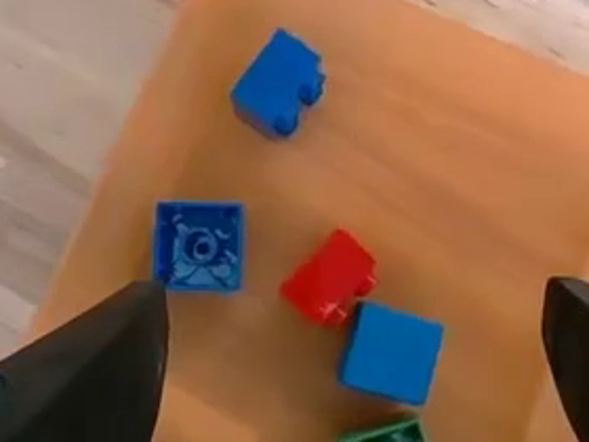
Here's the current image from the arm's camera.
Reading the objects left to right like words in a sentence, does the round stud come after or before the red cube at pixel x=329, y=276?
before
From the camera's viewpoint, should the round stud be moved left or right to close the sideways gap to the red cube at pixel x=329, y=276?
right
